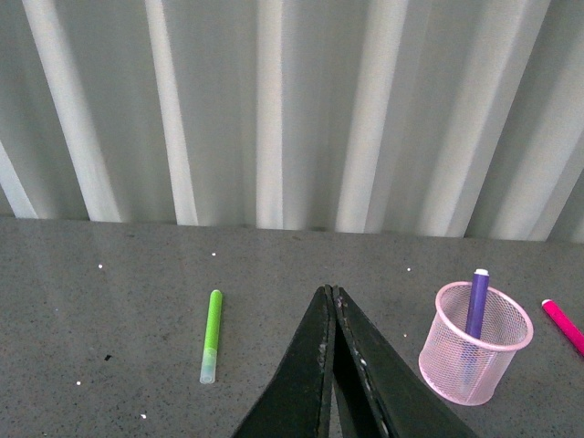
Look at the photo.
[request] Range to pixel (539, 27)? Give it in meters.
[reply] 0.483 meters
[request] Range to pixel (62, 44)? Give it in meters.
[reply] 0.484 meters
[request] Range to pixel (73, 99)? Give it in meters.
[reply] 0.525 meters
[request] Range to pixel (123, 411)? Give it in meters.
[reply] 0.354 meters
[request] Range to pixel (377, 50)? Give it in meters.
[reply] 0.497 meters
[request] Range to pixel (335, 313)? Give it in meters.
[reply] 0.085 meters
